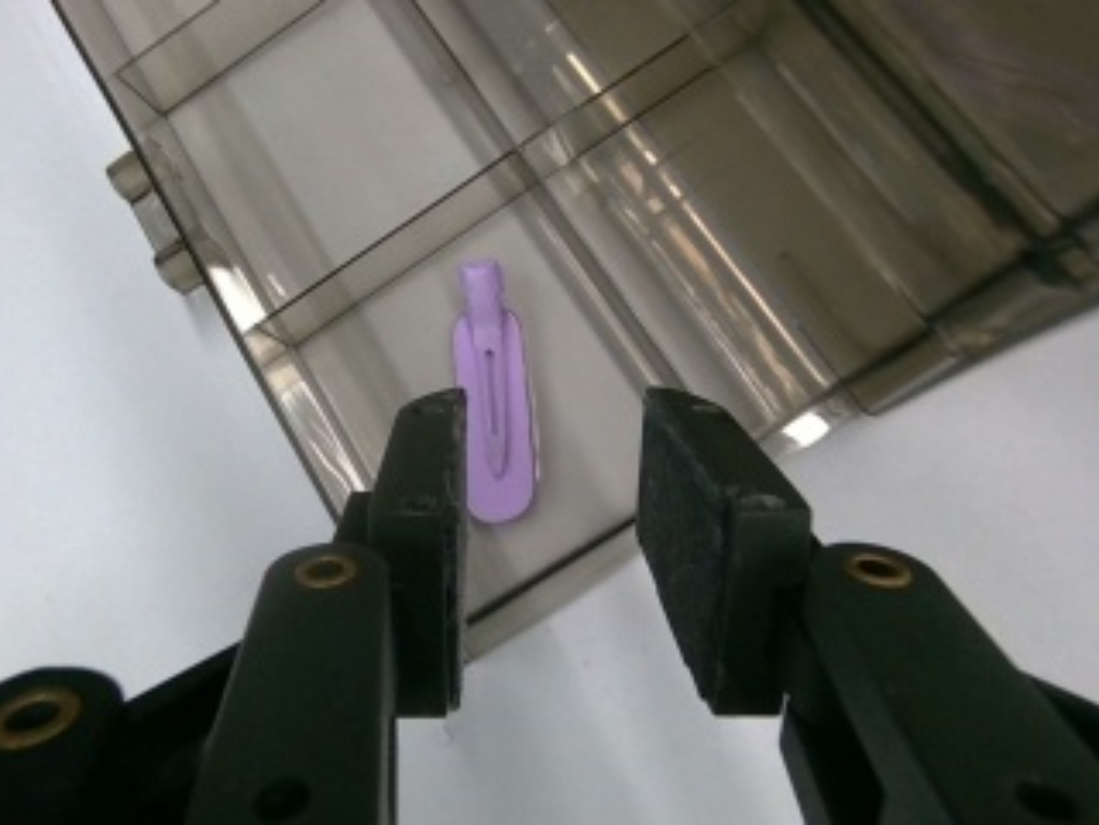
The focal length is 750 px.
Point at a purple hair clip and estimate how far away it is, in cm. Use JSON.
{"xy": [496, 414], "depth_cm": 15.4}
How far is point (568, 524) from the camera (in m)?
0.152
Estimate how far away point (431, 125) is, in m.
0.172
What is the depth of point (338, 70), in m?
0.179
